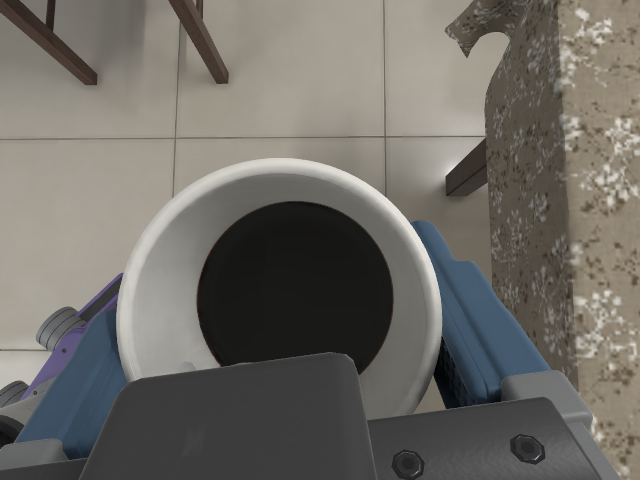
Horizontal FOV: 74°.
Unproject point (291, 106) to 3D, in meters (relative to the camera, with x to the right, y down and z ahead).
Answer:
(-0.082, -0.385, 1.220)

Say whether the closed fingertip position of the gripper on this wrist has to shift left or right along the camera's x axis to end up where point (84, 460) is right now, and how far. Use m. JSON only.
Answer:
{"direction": "left", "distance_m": 0.029}

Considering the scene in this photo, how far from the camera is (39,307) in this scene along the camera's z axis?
1.183 metres

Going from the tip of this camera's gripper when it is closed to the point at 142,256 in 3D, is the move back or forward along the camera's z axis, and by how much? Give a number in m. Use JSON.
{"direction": "back", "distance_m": 0.053}

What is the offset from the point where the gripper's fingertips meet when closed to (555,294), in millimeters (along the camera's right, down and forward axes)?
(251, 44, 276)

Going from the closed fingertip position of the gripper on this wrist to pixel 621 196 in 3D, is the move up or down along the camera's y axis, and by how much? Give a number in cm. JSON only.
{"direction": "up", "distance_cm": 5.4}

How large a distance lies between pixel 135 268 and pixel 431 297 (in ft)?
0.237

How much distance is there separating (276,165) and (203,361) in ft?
0.244

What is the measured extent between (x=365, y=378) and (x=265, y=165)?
79 millimetres

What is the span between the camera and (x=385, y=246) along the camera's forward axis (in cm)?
13.5

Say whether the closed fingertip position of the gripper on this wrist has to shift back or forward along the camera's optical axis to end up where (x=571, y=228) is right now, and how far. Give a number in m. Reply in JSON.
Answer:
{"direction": "forward", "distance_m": 0.253}

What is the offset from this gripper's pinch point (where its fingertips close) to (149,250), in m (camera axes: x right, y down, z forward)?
(-0.032, -0.009, -0.052)

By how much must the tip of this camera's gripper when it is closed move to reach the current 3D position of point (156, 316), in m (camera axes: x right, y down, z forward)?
(-0.035, 0.010, -0.039)

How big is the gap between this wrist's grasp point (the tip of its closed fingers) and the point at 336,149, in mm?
1080

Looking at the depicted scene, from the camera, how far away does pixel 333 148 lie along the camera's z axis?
1203mm

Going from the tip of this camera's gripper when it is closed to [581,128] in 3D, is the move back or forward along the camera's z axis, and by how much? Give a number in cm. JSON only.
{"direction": "forward", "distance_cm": 25.9}

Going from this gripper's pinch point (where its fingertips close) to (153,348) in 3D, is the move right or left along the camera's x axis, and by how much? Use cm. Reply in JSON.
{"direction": "left", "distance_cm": 3.4}

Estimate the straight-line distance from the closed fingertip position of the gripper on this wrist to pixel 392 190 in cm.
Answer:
106.0

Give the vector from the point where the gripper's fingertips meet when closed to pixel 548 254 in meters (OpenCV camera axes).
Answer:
(0.251, 0.004, 0.289)

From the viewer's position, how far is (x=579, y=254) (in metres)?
0.405
